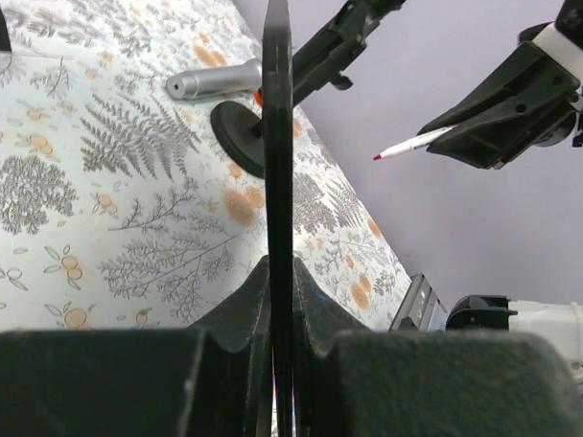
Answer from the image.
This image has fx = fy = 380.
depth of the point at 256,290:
0.105 m
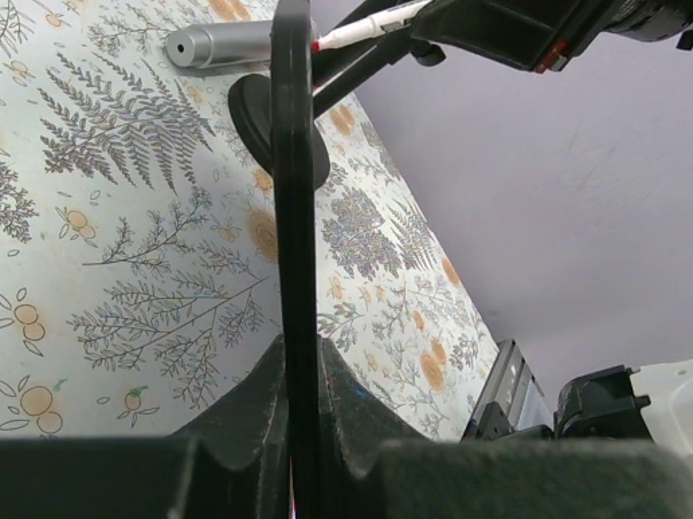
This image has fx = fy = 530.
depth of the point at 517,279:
0.746 m
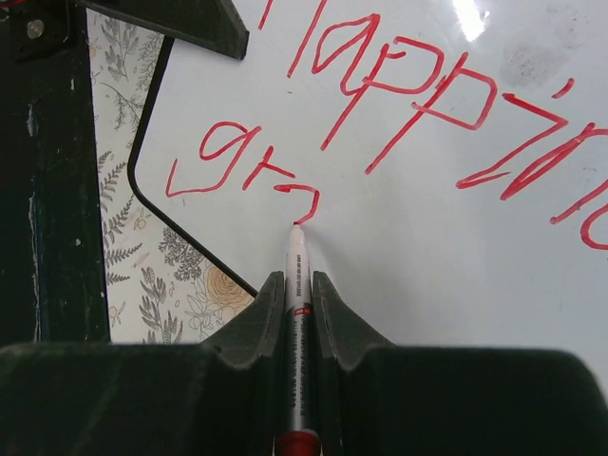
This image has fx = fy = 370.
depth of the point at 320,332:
0.086 m
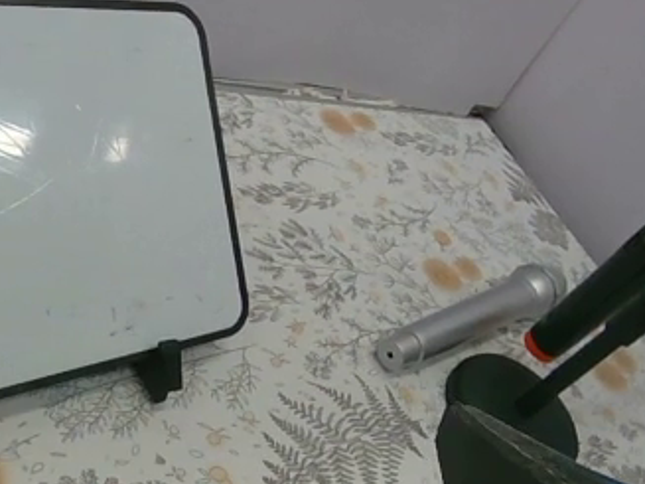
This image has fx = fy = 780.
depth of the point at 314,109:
0.811 m
